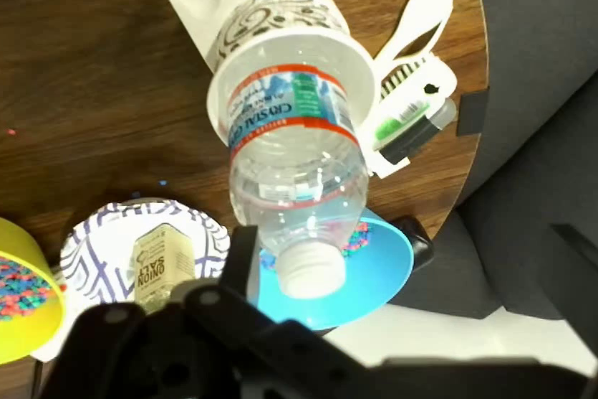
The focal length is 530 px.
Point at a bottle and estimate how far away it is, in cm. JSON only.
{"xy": [299, 170], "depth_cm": 21.9}
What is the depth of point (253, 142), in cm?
22.7
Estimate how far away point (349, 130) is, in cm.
23.6
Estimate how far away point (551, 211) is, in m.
1.505
